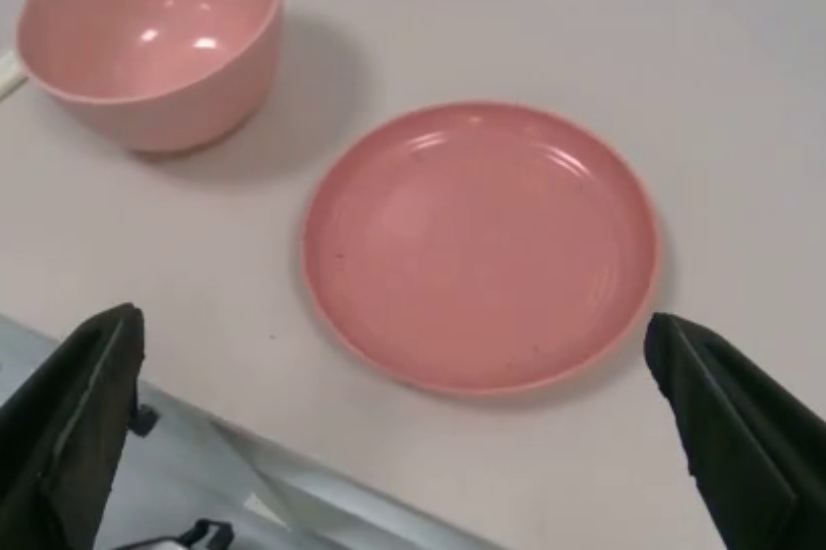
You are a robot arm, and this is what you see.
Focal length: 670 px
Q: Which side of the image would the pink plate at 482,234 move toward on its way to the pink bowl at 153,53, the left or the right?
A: Left.
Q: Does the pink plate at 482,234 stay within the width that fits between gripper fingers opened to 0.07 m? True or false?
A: False.
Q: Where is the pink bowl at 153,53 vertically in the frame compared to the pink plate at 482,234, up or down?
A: Up.
